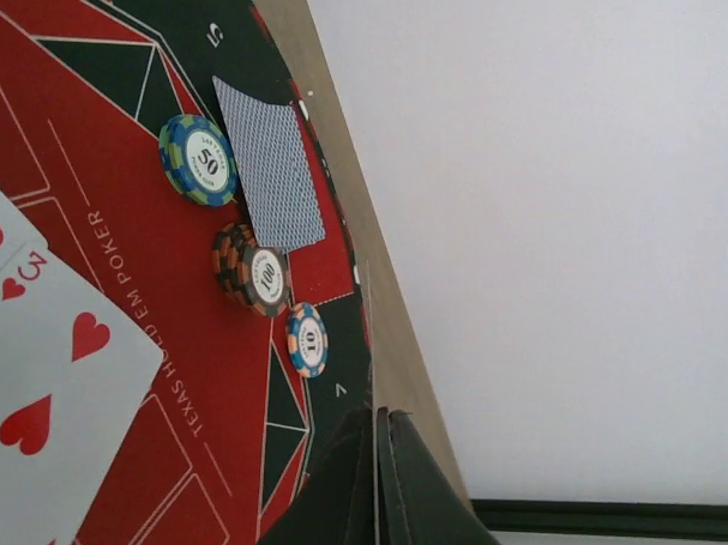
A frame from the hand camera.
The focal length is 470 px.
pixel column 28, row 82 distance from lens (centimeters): 14
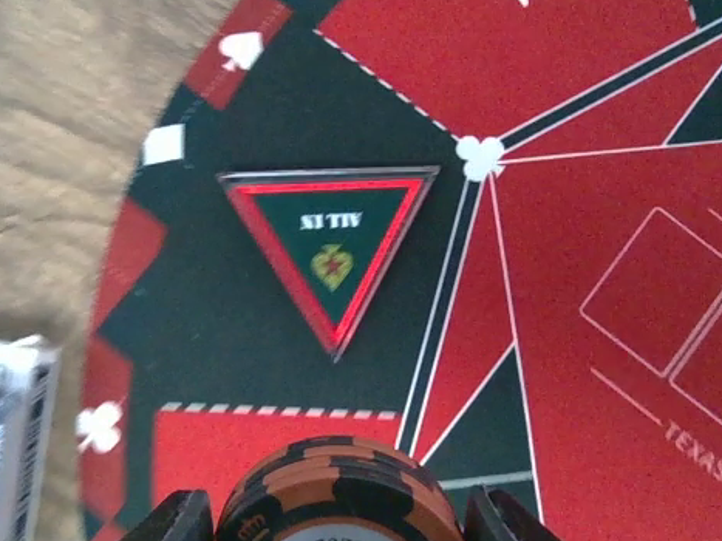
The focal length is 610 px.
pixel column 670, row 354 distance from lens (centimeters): 20
